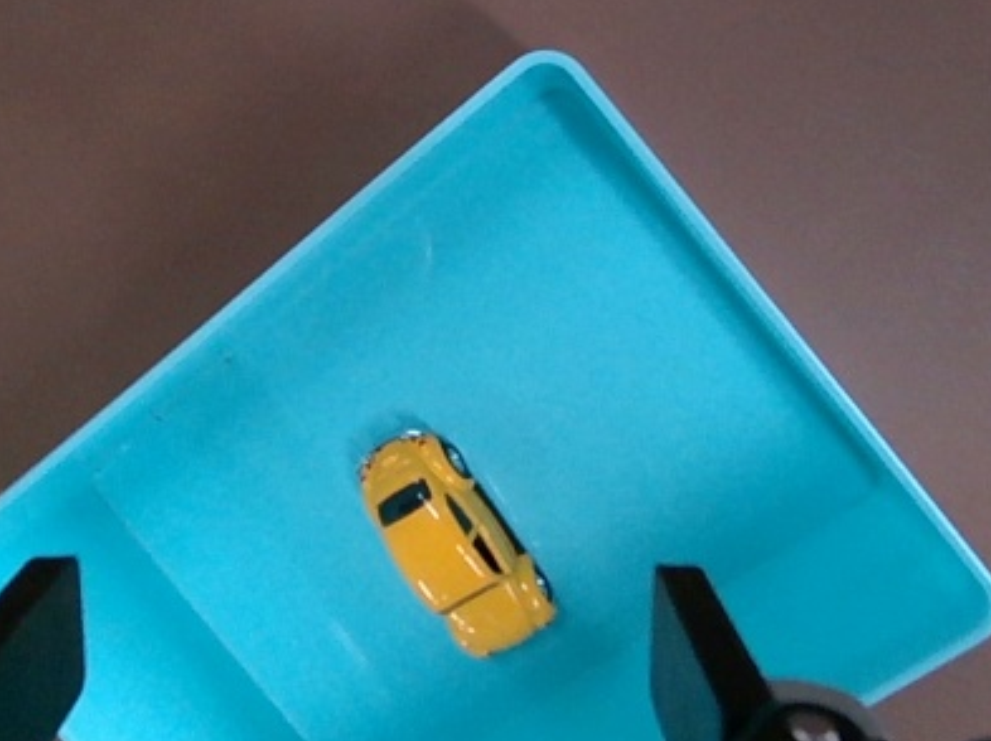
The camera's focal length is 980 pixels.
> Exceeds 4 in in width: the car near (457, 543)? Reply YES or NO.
NO.
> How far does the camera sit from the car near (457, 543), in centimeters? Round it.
~41 cm.
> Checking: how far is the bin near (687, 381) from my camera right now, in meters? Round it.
~0.42 m.
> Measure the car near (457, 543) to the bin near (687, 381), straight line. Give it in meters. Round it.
~0.12 m.
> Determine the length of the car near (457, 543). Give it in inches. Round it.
~4 in.
